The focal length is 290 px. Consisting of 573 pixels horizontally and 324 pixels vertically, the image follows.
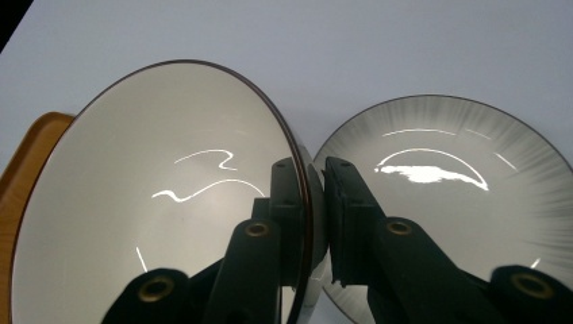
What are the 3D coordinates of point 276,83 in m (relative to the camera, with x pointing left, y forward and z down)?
(0.010, 0.308, -0.083)

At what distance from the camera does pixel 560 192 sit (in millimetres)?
185

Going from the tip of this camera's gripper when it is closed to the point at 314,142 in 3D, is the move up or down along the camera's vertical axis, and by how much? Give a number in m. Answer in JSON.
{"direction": "up", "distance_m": 0.025}

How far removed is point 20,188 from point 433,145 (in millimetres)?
474

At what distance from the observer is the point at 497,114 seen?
206mm

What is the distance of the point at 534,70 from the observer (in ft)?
0.774

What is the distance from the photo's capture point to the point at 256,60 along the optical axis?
0.326 meters

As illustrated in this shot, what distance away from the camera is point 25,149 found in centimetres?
38.2

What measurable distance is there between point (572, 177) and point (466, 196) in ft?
0.190

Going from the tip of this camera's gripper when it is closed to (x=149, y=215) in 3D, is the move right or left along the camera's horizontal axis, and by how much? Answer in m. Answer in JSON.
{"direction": "left", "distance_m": 0.092}

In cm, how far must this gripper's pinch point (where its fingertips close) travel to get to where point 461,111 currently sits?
16.3

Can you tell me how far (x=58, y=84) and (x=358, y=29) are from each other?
1.382 feet

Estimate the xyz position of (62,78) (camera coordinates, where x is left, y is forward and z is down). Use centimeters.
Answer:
(32.3, 42.2, -12.0)

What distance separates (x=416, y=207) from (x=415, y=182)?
0.062 ft

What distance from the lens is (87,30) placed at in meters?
0.443

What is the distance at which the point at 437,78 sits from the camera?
10.15 inches

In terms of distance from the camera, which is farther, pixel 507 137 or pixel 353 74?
pixel 353 74

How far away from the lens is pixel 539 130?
0.728 ft

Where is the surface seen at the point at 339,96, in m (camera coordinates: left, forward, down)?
(-0.051, 0.281, -0.062)

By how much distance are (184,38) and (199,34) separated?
0.071 feet

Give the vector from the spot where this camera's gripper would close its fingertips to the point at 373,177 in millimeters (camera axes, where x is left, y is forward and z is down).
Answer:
(-62, 126, 6)

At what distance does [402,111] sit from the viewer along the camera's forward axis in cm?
23.0

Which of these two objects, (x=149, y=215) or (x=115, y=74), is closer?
(x=149, y=215)

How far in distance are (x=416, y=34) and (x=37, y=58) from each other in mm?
547

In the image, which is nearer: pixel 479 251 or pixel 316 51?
pixel 479 251

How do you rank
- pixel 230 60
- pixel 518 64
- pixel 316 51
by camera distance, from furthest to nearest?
pixel 230 60, pixel 316 51, pixel 518 64

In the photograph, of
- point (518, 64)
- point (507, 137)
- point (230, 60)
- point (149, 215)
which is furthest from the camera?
point (230, 60)
